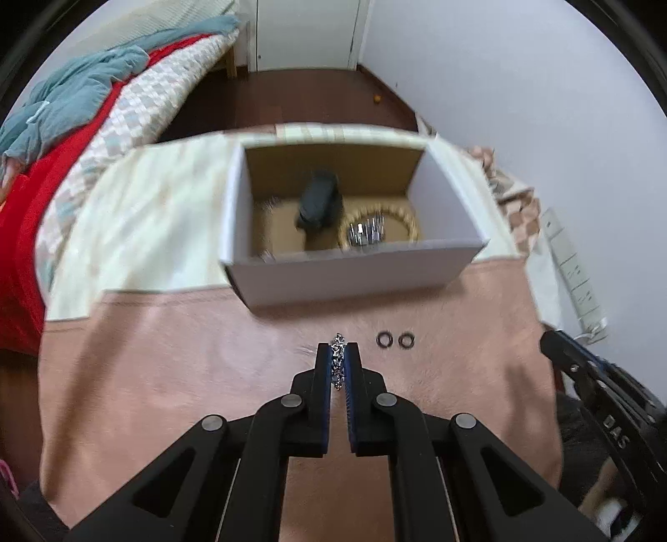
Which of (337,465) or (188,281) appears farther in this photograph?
(188,281)

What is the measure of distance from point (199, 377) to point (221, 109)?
154.8cm

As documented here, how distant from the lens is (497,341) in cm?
20.5

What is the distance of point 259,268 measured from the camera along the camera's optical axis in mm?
139

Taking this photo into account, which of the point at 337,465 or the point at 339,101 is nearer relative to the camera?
the point at 337,465

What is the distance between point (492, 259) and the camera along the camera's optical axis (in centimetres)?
24.8

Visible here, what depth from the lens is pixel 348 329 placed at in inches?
7.65

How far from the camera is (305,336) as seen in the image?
7.40 inches

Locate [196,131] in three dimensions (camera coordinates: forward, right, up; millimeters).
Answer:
(1007, -719, 785)

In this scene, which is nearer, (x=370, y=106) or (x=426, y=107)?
(x=426, y=107)

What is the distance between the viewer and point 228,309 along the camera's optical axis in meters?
0.19

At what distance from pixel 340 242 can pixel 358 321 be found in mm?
71

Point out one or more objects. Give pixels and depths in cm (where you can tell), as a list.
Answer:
- white cardboard box (354,271): 16.4 cm
- black case (318,200): 18.5 cm
- silver chain bracelet (337,359)
- beaded bracelet (411,221)

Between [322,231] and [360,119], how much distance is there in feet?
4.19

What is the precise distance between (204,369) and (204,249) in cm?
10.5

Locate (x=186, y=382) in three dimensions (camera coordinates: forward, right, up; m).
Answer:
(0.158, -0.112, -0.074)

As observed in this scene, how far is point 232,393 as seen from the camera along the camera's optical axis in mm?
161

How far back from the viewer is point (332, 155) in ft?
0.69
